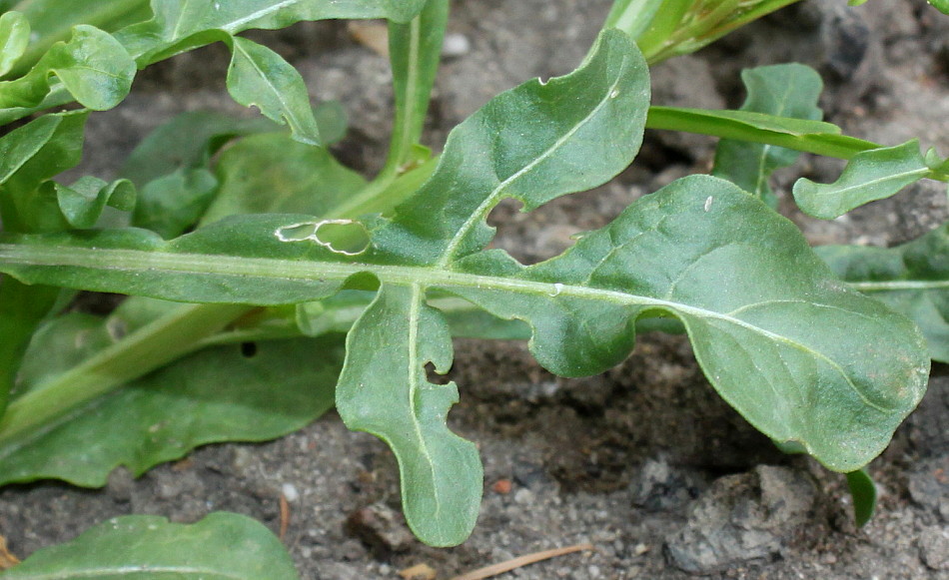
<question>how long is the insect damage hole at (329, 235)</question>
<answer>0.015 m</answer>
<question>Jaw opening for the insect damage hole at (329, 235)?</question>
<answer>0.004 m</answer>
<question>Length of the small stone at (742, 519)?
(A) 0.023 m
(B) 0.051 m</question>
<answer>(A)</answer>
